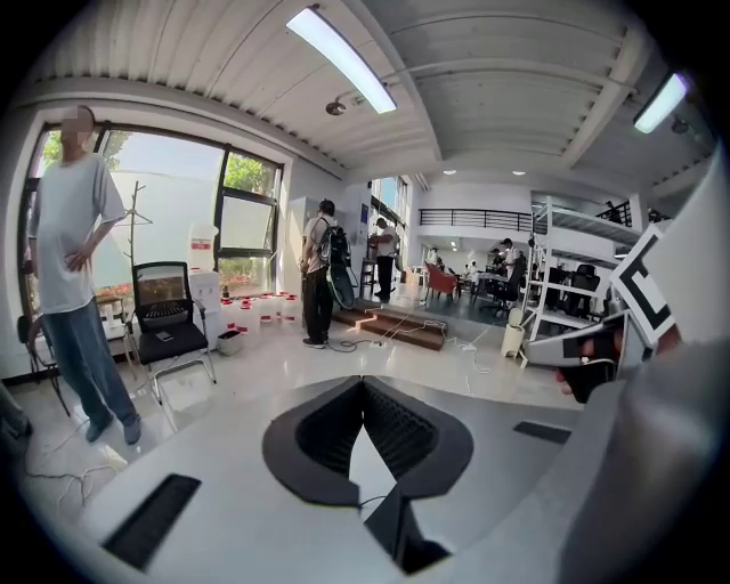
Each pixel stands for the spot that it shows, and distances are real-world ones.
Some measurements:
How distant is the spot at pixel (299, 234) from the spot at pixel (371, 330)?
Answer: 5.5 feet
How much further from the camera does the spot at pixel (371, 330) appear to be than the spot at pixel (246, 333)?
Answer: 2.4 feet
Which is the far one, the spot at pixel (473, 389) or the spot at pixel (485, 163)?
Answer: The spot at pixel (485, 163)
